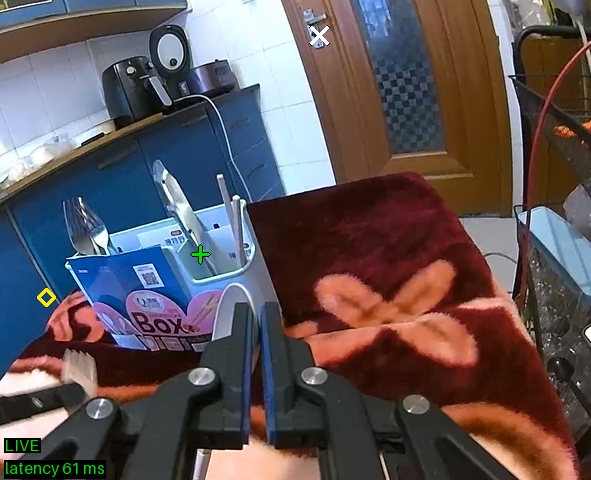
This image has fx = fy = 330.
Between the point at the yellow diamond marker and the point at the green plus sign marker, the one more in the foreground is the point at the green plus sign marker.
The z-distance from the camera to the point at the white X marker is 122.4 cm.
